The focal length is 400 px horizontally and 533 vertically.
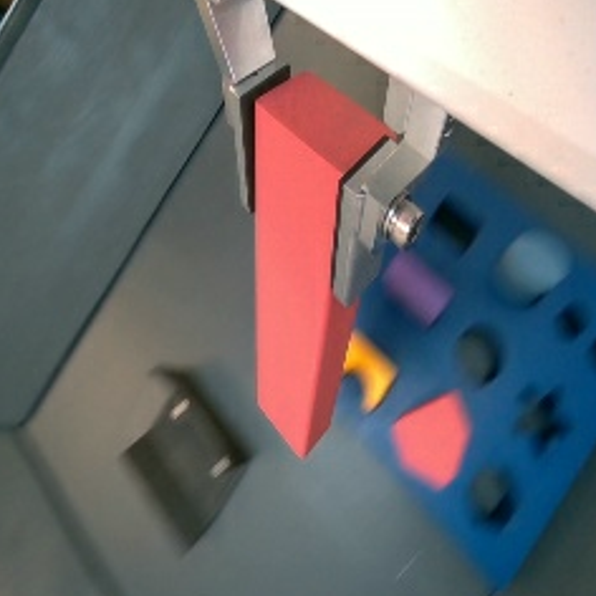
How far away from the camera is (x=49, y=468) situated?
530mm

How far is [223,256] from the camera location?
1.667 ft

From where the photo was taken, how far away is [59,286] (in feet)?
1.70

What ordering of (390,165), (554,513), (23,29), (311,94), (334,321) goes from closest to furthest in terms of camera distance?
(390,165) → (311,94) → (334,321) → (554,513) → (23,29)

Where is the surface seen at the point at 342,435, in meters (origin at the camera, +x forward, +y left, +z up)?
(0.446, -0.050, -0.117)

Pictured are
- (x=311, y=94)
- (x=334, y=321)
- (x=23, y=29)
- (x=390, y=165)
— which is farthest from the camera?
(x=23, y=29)

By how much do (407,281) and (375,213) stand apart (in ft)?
0.84

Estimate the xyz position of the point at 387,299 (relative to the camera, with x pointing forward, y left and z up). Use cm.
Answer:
(40.3, -9.1, -0.1)

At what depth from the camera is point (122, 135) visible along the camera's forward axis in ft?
1.63

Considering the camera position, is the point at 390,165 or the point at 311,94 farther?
the point at 311,94

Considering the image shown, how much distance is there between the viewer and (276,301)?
173 mm

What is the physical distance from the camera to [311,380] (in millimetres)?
181

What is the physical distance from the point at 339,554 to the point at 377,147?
39.8 cm

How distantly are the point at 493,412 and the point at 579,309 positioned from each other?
0.10 meters

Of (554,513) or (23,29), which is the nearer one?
(554,513)

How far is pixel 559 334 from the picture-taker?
361 mm

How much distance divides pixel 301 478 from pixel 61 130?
1.403ft

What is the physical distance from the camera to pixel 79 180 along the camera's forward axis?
493 millimetres

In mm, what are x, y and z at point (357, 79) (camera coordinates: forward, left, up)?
(489, -73, 202)

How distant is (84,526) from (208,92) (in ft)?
1.51

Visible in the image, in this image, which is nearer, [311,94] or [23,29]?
[311,94]

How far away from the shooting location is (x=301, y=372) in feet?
0.61

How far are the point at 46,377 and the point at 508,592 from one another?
1.953 feet
